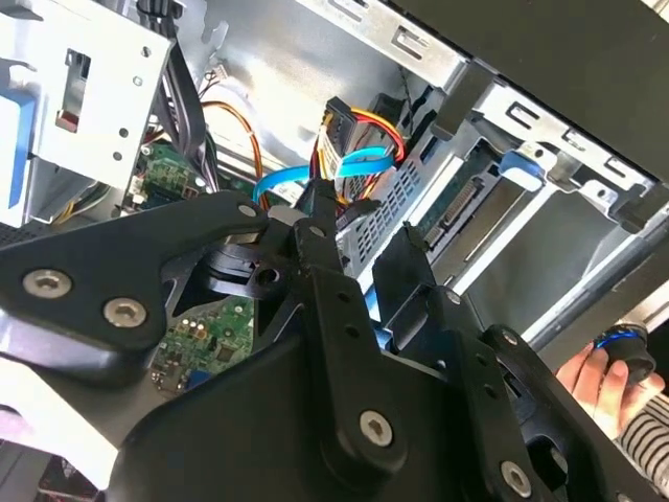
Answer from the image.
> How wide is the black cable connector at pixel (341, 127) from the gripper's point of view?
Roughly 12 millimeters
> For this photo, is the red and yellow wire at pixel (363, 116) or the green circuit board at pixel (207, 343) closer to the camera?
The red and yellow wire
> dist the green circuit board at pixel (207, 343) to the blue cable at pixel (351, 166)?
Roughly 271 millimeters
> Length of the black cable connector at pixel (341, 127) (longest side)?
Roughly 25 millimeters
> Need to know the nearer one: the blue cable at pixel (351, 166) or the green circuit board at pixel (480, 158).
The green circuit board
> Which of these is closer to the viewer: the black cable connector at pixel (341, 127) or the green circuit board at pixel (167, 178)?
The black cable connector
